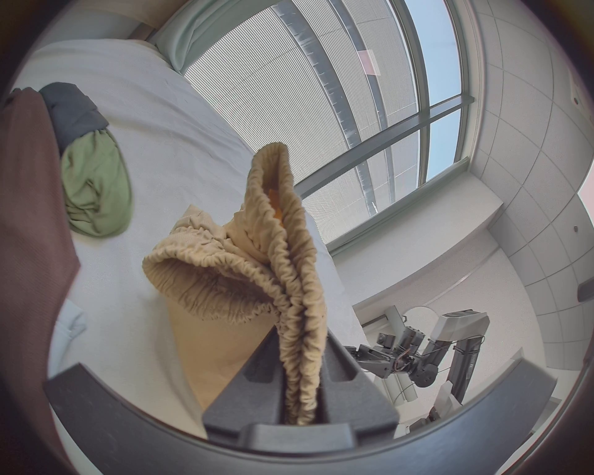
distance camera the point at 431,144 approximately 144.5 centimetres
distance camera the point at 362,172 approximately 149.2 centimetres
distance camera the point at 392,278 approximately 178.9 centimetres
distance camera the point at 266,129 approximately 101.0 centimetres
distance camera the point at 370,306 approximately 228.4 centimetres
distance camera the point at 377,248 approximately 199.3 centimetres
